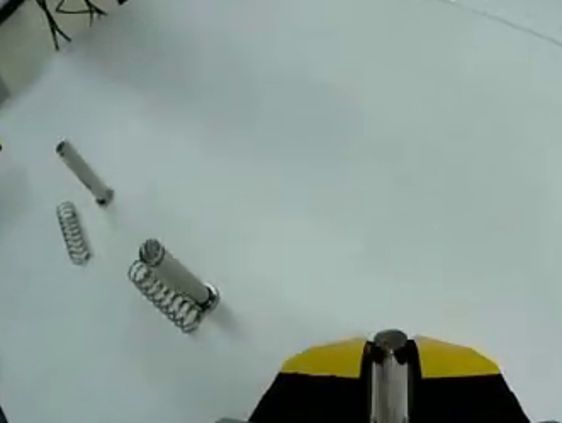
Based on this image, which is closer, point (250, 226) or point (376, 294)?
point (376, 294)

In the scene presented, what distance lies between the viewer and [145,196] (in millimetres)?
243

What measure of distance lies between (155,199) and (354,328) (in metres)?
0.155

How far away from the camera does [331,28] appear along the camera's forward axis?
315 mm

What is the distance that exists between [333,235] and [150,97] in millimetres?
226

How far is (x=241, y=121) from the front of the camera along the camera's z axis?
10.32 inches

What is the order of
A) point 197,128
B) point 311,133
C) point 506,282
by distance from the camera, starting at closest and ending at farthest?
1. point 506,282
2. point 311,133
3. point 197,128

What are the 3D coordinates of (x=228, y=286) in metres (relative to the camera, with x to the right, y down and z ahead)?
(-0.030, 0.040, 0.193)

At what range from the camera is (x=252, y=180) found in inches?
8.97

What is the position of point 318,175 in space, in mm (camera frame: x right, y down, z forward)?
(23, -22, 219)

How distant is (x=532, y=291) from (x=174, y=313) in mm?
191

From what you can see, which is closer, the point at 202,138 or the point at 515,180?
the point at 515,180

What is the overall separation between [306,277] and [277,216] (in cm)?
4.2

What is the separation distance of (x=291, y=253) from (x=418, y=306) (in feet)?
0.237

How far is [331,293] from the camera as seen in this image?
0.177m

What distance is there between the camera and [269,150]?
0.239m

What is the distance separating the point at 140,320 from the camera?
0.634ft

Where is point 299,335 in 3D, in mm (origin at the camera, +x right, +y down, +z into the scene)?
(7, 61, 170)

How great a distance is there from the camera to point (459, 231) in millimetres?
177

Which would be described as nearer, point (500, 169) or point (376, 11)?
point (500, 169)

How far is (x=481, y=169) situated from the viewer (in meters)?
0.194

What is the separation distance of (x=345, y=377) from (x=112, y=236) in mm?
199

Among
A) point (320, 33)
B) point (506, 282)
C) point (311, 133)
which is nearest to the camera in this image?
point (506, 282)
